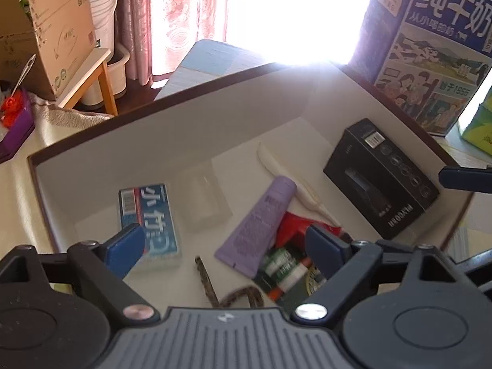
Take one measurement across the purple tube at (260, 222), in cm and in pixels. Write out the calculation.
Real span ≈ 11.3 cm
Opposite edges: (232, 269), (288, 177)
Apparent span = √((288 − 232)² + (269 − 177)²) = 108 px
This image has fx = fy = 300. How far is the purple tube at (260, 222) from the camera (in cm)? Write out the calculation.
Distance = focal length × real span ÷ apparent span = 300 × 11.3 ÷ 108 = 31.4 cm
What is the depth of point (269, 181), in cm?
34.6
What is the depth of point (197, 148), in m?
0.323
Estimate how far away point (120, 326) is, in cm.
5.8
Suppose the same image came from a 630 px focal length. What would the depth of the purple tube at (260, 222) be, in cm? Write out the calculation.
Distance = focal length × real span ÷ apparent span = 630 × 11.3 ÷ 108 = 65.9 cm
